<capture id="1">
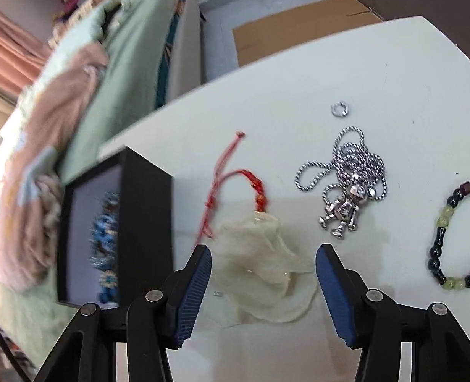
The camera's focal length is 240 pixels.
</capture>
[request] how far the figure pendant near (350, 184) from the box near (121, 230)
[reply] 149 millimeters.
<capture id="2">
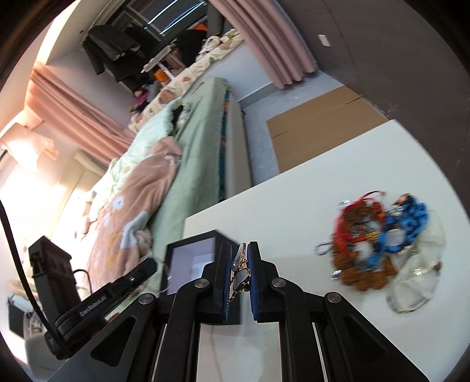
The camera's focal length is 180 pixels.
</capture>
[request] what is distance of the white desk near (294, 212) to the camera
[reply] 237 millimeters.
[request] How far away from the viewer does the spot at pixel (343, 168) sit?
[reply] 218 millimeters.
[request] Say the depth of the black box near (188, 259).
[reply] 241 millimeters.
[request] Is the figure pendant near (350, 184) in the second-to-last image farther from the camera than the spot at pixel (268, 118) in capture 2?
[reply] No.
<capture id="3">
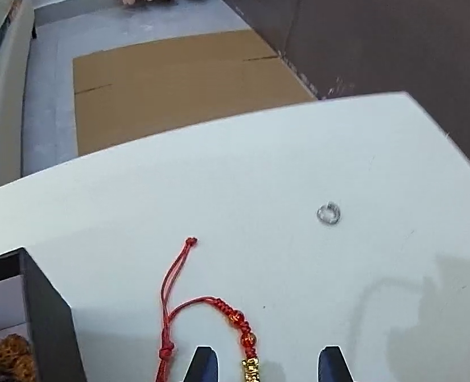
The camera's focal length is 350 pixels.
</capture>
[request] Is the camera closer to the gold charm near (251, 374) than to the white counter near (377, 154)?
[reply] Yes.
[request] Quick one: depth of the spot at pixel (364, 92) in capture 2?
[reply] 714 millimeters.
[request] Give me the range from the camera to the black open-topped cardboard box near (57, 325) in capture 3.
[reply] 120 millimeters.
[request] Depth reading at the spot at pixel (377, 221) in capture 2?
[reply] 144 millimeters.
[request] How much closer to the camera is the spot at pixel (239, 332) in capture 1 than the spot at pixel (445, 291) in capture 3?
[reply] 40 millimeters.
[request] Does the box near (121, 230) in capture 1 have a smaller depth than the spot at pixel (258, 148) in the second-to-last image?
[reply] Yes.
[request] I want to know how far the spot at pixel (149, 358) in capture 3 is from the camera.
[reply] 142 millimeters.
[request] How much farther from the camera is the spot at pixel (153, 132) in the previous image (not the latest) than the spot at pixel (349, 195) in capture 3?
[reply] 559 millimeters.
